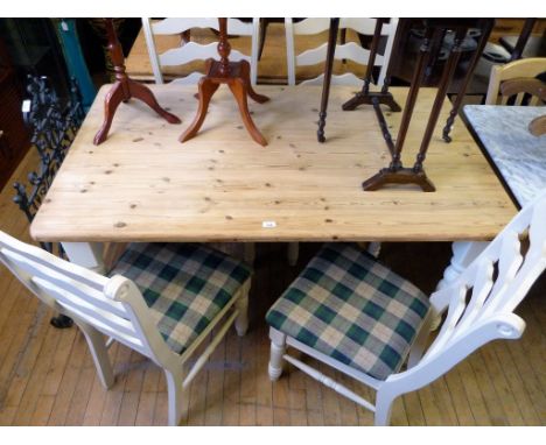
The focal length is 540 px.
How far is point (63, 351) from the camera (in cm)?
194.0
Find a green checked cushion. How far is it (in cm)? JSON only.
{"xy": [352, 310], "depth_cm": 159.5}
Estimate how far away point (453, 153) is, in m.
1.744
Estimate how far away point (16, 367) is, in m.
1.893
